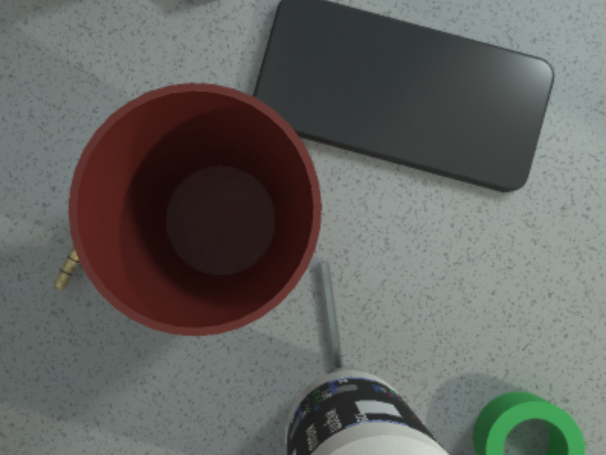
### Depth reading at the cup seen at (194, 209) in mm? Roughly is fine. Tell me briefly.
Close to 293 millimetres.

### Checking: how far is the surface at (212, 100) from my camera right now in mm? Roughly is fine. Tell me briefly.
Close to 208 millimetres.

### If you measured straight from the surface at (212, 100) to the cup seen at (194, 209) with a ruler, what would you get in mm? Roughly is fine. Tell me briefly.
My estimate is 96 millimetres.

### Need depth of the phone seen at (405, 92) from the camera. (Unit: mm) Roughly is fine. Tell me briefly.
Approximately 296 millimetres.

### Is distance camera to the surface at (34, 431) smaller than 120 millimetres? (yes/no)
no

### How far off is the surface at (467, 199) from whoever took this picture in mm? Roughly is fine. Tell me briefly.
Depth: 305 millimetres.

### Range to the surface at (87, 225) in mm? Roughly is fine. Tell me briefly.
204 millimetres or so.

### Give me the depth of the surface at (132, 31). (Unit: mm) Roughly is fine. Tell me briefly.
298 millimetres, roughly.

